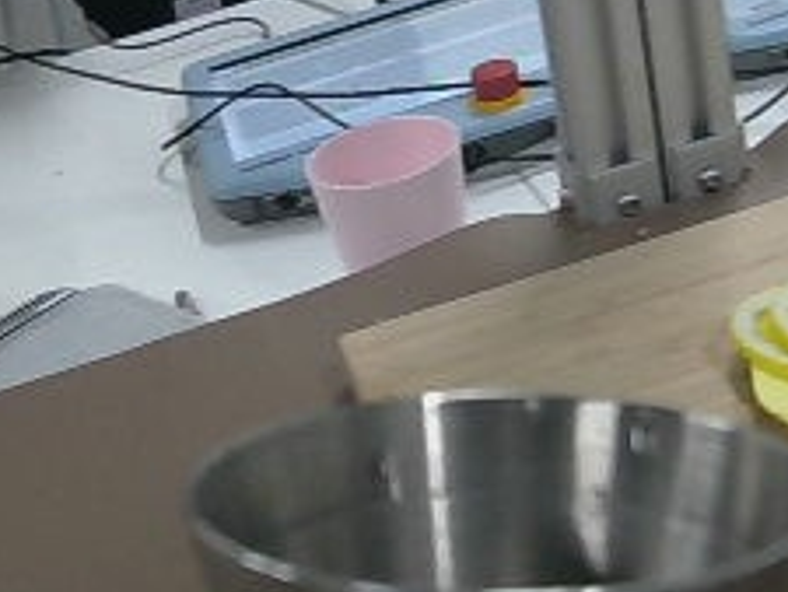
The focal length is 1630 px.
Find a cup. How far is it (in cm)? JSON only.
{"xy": [383, 176], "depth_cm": 81.9}
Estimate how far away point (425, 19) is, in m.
1.081
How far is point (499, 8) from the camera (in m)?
1.065
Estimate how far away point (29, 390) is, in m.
0.611
